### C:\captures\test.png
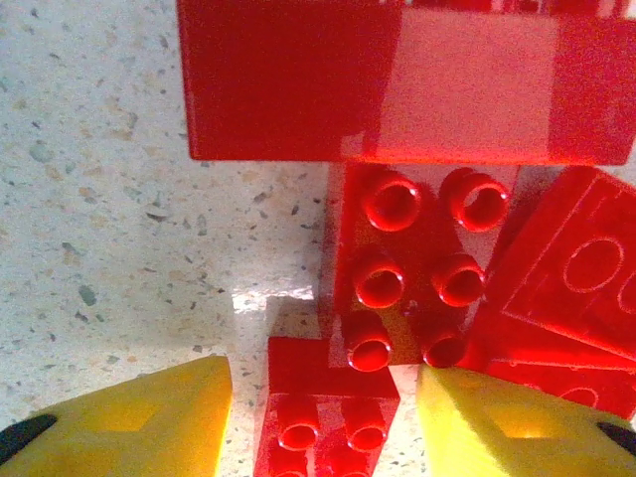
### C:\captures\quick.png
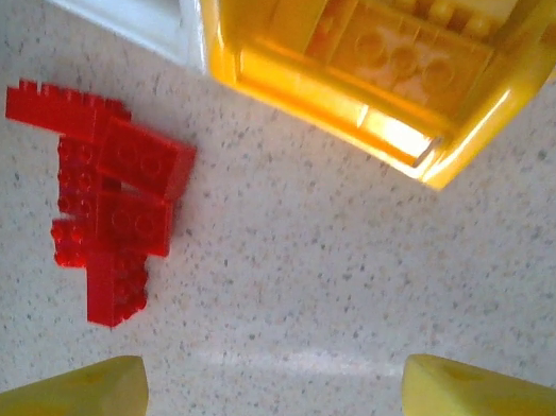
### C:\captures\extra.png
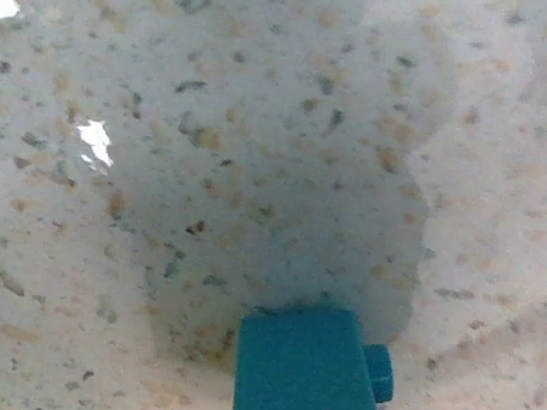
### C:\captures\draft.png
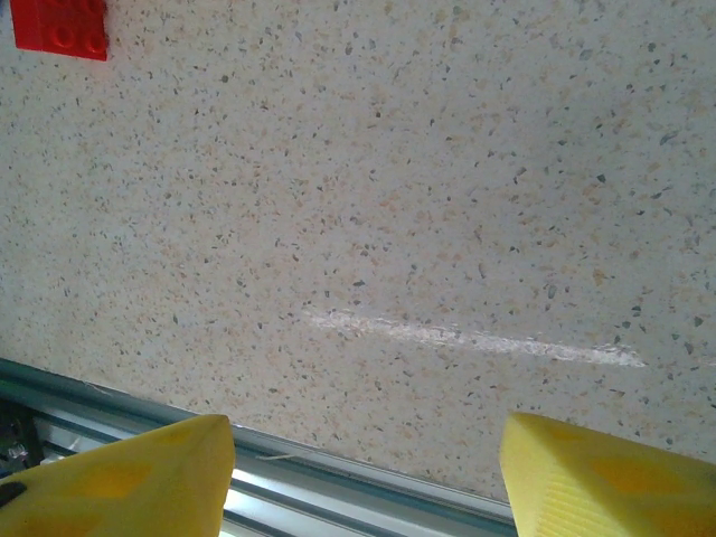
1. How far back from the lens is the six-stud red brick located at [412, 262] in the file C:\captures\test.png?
7.3 cm
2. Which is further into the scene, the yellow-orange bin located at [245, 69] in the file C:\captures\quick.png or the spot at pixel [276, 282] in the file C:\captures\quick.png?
The spot at pixel [276, 282] in the file C:\captures\quick.png
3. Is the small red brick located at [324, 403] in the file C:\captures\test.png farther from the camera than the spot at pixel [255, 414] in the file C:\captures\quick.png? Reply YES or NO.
NO
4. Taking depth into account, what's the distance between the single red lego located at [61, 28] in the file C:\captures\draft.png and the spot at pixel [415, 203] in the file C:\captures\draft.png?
18.1 cm
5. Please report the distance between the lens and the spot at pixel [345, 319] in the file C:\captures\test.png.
7.9 cm
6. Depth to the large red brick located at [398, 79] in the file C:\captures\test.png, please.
4.9 cm
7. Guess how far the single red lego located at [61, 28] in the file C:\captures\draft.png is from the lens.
19.9 cm
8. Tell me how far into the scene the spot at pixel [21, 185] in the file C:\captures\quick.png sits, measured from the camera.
28.3 cm
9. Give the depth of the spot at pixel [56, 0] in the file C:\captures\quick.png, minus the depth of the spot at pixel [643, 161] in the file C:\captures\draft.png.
7.3 cm
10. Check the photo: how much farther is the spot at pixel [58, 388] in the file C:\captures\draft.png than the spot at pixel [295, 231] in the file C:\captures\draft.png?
14.1 cm
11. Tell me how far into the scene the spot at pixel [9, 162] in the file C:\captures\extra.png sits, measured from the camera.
8.3 cm
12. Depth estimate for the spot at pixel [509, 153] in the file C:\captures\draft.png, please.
15.7 cm
